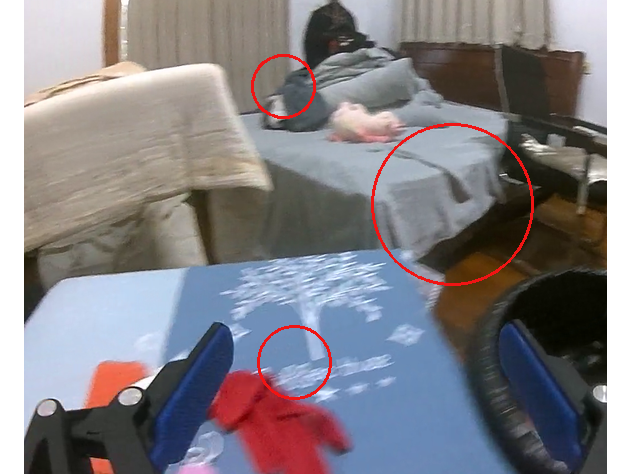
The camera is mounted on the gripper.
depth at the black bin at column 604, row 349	331 millimeters.
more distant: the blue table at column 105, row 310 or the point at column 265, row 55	The point at column 265, row 55.
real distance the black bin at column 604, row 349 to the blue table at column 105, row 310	702 millimeters.
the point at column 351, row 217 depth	933 millimeters.
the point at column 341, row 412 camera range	269 millimeters.
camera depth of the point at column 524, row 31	1842 millimeters.
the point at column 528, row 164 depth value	1125 millimeters.
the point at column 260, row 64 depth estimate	2616 millimeters.
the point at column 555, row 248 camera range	1314 millimeters.
